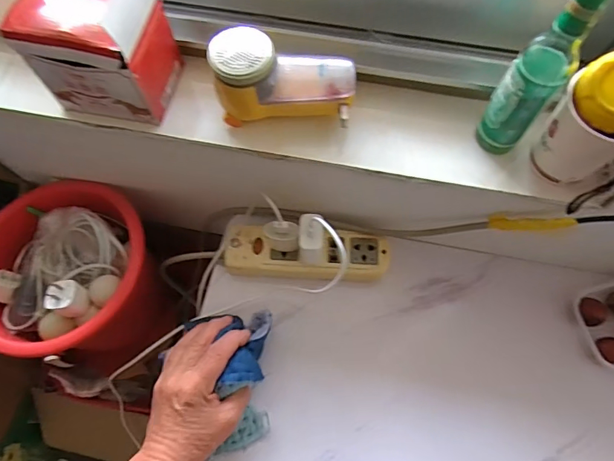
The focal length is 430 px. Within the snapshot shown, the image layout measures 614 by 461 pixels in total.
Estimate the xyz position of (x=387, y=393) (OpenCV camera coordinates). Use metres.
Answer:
(0.087, 0.178, 0.468)

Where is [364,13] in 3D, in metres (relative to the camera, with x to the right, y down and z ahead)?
(0.059, -0.225, 0.443)

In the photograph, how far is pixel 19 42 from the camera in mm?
349

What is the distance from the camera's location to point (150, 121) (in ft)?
1.35

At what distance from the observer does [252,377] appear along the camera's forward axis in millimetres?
419

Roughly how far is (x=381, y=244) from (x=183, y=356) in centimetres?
24.5

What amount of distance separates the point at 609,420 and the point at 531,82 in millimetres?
370

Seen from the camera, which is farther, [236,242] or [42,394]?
[42,394]

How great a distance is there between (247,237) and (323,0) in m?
0.27

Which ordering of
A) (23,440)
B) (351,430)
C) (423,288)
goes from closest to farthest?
(351,430)
(423,288)
(23,440)

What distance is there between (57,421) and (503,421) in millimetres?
639

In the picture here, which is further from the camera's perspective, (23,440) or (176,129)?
(23,440)

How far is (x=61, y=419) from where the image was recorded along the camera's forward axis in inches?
26.16

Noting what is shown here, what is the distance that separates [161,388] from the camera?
405 mm

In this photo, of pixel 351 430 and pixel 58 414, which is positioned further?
pixel 58 414

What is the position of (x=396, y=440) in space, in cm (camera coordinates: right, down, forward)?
(9.3, 21.9, 44.6)

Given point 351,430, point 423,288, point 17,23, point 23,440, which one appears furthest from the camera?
point 23,440

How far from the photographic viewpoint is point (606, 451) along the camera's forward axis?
445 millimetres

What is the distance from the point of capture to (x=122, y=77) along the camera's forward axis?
0.36 metres

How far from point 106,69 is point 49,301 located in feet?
0.91

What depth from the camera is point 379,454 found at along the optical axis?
1.447 feet

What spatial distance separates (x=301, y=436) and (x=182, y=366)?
14.5cm

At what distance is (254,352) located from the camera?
435 mm
